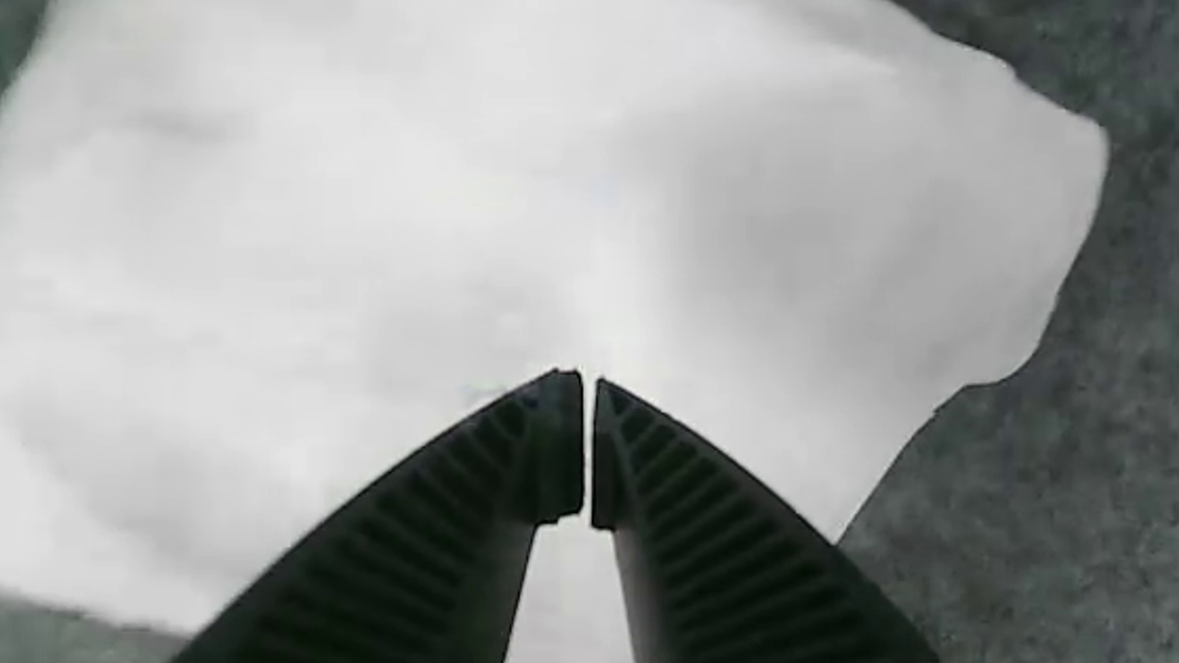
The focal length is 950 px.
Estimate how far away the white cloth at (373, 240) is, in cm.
18.1
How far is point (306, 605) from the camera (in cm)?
8.5
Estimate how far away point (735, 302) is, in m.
0.19
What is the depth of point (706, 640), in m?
0.09
